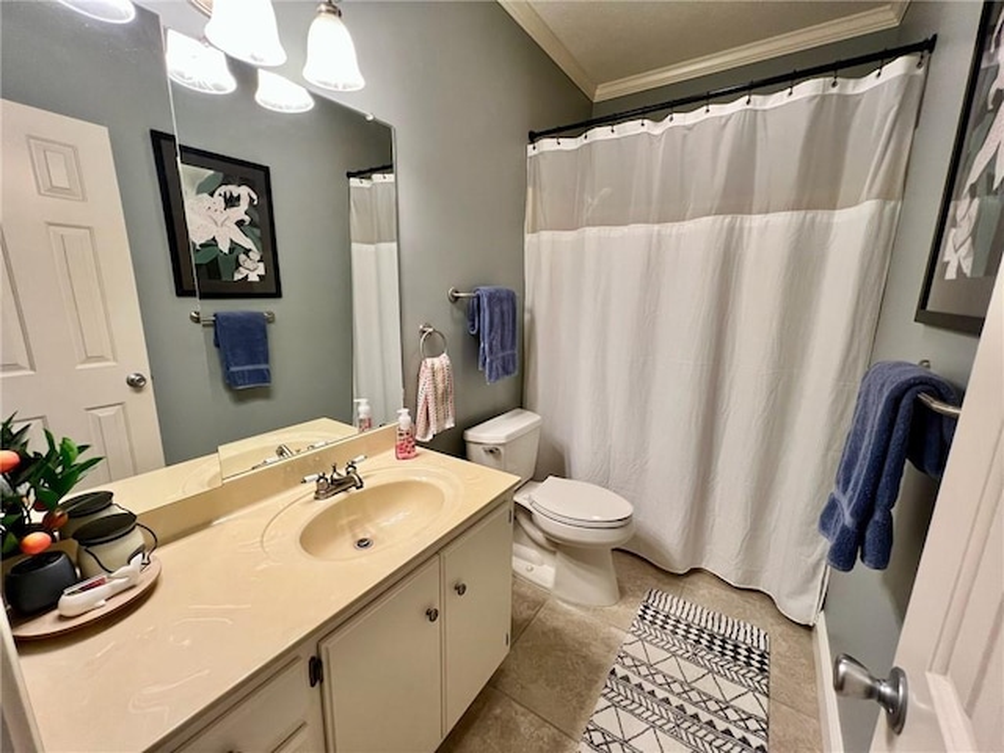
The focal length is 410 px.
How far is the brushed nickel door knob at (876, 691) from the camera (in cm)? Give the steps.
Endpoints: (833, 660), (907, 711)
Real size: about 11.3 cm
Apparent size = sqrt((907 - 833)^2 + (711 - 660)^2) = 90 px
Depth = focal length * real size / apparent size = 410 * 11.3 / 90 = 51.5 cm
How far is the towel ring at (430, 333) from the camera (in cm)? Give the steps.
Endpoints: (425, 323), (425, 358)
Real size: about 13.6 cm
Apparent size = 358 - 323 = 35 px
Depth = focal length * real size / apparent size = 410 * 13.6 / 35 = 159.3 cm
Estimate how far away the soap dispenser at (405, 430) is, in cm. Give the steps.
Endpoints: (405, 408), (405, 459)
Real size: about 17.7 cm
Apparent size = 459 - 408 = 51 px
Depth = focal length * real size / apparent size = 410 * 17.7 / 51 = 142.3 cm
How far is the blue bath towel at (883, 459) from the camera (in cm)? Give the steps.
Endpoints: (912, 363), (848, 572)
Real size: about 40.7 cm
Apparent size = sqrt((912 - 848)^2 + (572 - 363)^2) = 219 px
Depth = focal length * real size / apparent size = 410 * 40.7 / 219 = 76.2 cm
